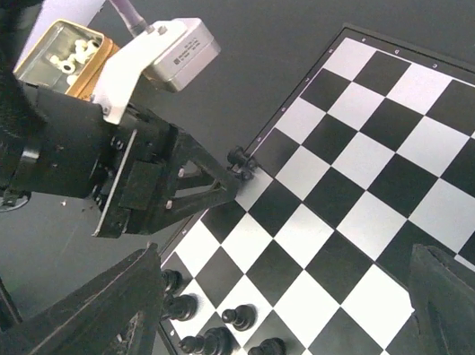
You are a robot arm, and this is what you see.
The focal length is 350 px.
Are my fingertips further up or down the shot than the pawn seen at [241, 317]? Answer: The fingertips are further up in the shot.
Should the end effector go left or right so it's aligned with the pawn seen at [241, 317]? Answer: Left!
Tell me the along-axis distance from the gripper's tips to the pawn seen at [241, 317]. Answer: 3 inches ahead.
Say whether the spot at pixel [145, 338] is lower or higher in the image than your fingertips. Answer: The spot at pixel [145, 338] is lower in the image.
